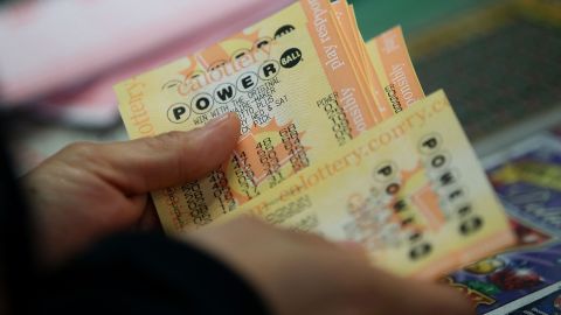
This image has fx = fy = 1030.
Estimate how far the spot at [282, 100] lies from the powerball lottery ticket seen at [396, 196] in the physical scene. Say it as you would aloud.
Nine centimetres.
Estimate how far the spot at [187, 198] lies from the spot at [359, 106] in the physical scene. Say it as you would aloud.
Ten centimetres.
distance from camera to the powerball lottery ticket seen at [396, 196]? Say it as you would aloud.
Forty-six centimetres.
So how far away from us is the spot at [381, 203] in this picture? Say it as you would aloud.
Forty-six centimetres.
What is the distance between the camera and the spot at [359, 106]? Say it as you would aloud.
Fifty centimetres.
